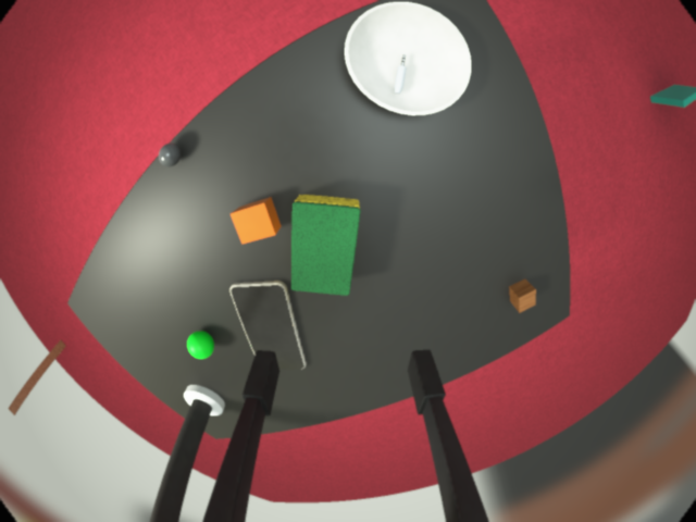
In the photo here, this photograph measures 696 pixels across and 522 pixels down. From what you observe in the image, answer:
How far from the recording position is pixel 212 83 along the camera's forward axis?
0.74 meters

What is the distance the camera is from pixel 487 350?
0.38m

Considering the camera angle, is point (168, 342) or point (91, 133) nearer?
point (168, 342)

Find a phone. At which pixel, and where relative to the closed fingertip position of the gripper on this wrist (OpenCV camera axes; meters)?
(269, 321), offset (-0.102, 0.026, 0.199)

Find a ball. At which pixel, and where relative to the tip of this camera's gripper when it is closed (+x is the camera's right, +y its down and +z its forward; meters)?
[170,154], offset (-0.183, -0.165, 0.082)

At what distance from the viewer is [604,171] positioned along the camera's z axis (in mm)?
842

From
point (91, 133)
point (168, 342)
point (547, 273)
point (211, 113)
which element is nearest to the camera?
point (211, 113)

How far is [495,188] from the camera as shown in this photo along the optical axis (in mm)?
256

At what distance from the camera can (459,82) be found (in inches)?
7.54

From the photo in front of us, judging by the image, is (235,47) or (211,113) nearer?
(211,113)

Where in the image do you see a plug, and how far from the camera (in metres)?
(400, 76), 0.195 metres

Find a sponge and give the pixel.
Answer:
(323, 244)

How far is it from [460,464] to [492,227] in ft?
0.89

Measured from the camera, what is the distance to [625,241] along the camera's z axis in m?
1.02

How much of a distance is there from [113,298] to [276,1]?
105.8 centimetres

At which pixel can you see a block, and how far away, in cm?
(256, 221), 25.0 cm

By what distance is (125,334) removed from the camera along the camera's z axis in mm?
373

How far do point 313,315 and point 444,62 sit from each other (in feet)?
1.09

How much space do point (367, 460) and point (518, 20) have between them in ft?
11.29

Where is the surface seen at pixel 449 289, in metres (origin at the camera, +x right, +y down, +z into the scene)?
(0.130, 0.037, 0.318)

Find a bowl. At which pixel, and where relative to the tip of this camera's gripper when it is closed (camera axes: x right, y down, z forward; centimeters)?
[423,51], offset (7.5, -25.7, 5.8)

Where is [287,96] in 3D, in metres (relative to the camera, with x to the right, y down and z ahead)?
(-0.059, -0.160, 0.216)

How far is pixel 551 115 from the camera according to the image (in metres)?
0.76
